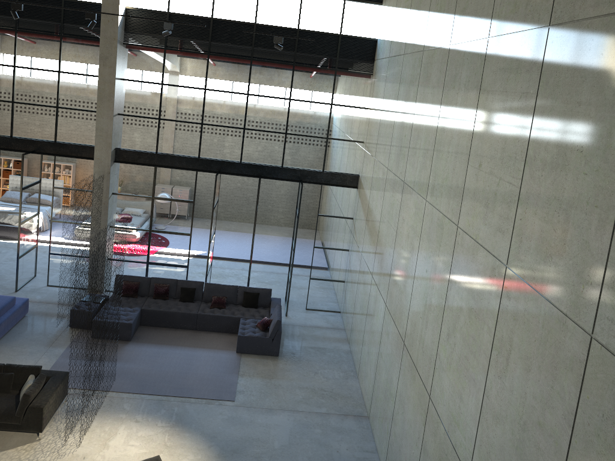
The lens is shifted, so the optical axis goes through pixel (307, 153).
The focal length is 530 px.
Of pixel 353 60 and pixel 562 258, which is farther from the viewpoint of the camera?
pixel 353 60

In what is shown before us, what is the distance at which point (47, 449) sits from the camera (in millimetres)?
8167

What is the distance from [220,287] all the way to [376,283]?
445 cm

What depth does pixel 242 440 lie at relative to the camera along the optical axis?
8.90 meters

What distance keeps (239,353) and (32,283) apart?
625cm

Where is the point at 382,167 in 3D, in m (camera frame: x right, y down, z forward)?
(1.58, 0.29, 11.17)

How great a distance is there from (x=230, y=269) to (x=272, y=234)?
444cm

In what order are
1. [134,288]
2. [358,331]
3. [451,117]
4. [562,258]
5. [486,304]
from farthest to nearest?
[134,288]
[358,331]
[451,117]
[486,304]
[562,258]

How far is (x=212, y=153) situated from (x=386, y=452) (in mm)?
7950

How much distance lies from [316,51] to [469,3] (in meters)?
6.75

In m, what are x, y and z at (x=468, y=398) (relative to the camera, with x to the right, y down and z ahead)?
(1.72, 2.61, 5.63)

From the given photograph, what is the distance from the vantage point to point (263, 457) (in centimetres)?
857

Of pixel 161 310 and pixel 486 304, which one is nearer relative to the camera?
pixel 486 304

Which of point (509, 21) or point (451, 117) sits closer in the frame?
point (509, 21)

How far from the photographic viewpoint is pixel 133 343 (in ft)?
37.7

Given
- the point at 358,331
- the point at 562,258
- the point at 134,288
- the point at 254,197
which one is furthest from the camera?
the point at 254,197

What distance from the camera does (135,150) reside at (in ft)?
44.1

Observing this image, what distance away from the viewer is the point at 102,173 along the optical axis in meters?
13.2

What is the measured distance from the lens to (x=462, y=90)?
6.86 metres

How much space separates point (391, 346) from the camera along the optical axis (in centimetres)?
885

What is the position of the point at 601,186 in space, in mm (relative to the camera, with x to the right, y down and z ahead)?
(2113, 240, 3788)

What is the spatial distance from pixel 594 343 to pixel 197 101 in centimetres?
1115

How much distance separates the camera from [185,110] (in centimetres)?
1340
